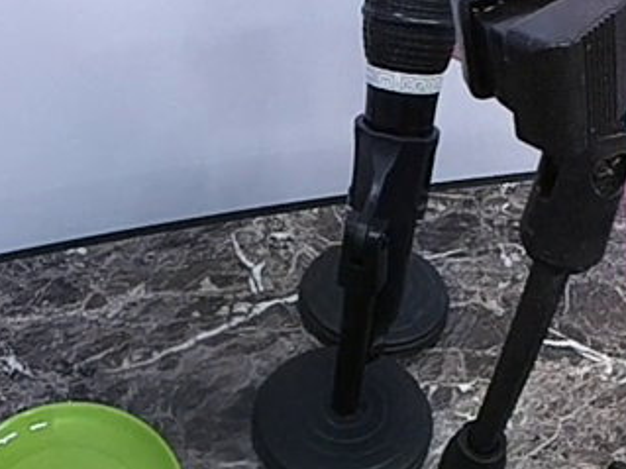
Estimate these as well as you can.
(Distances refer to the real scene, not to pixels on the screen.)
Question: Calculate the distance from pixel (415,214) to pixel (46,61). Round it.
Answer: 12 inches

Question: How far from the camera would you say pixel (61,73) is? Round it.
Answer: 19 inches

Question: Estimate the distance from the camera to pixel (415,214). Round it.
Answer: 13 inches

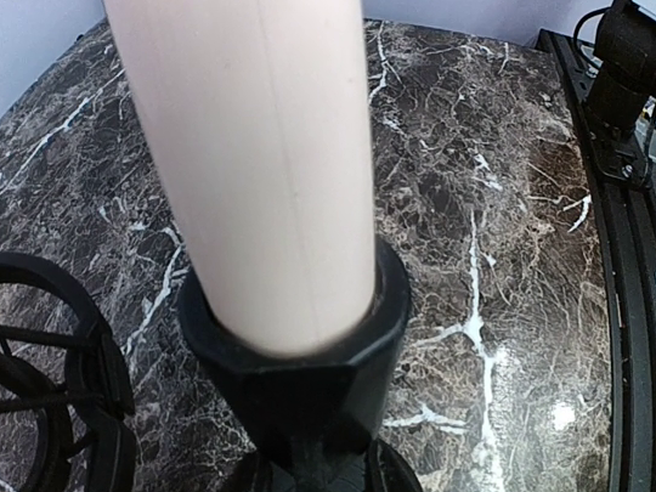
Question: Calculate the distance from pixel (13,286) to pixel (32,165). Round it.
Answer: 6 inches

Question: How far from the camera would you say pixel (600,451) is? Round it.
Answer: 8 inches

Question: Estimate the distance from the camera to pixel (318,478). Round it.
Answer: 3 inches

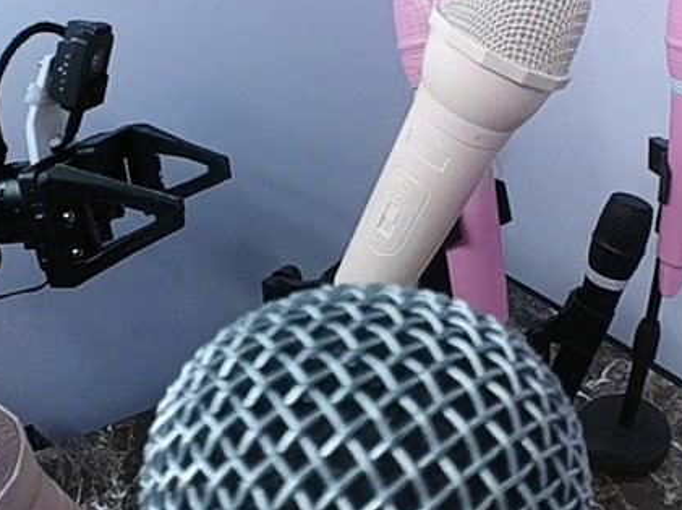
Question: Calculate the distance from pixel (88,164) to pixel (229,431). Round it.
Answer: 12 inches

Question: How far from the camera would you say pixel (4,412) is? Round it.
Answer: 7 inches

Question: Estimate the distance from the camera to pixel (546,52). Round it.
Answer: 6 inches

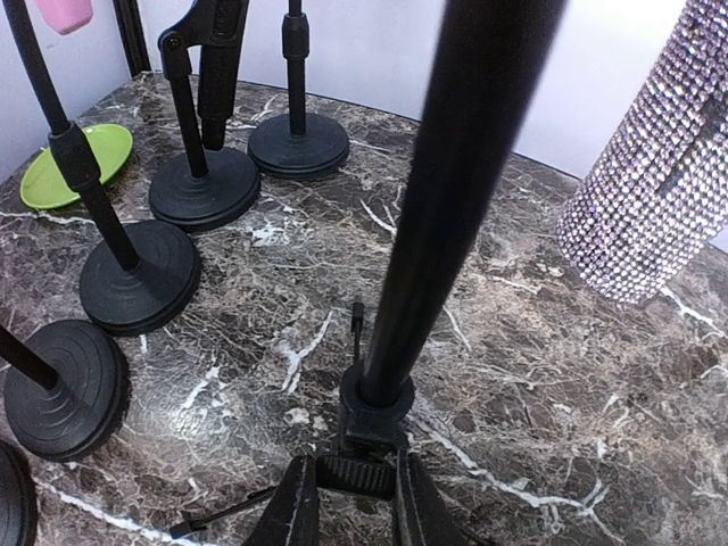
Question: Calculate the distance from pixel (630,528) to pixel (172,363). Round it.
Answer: 14 inches

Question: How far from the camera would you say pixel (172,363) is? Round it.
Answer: 10 inches

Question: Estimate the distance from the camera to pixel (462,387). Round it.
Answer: 10 inches

